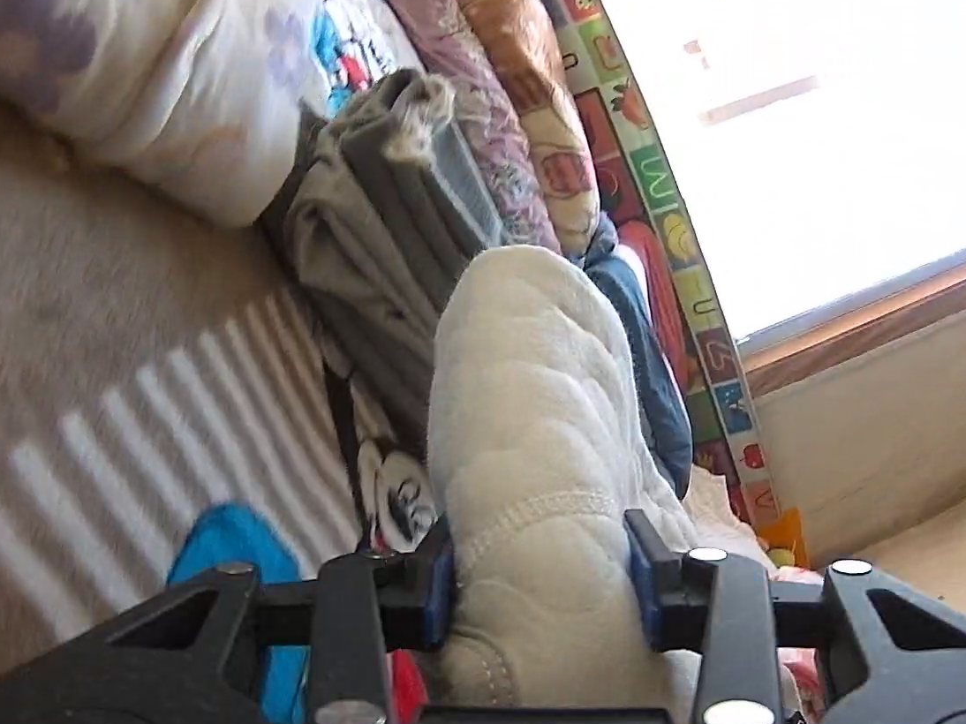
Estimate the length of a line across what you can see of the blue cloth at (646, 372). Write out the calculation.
Real size ≈ 53.4 cm
Opposite edges: (604, 252), (687, 487)
Size in the image = √((687 − 604)² + (487 − 252)²) = 249 px
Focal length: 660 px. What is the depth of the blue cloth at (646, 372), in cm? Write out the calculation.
Depth = focal length × real size / size in the image = 660 × 53.4 / 249 = 141.5 cm
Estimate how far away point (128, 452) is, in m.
0.19
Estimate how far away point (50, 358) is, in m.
0.17
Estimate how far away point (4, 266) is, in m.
0.16
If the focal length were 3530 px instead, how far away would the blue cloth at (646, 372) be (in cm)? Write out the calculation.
Depth = focal length × real size / size in the image = 3530 × 53.4 / 249 = 757.0 cm
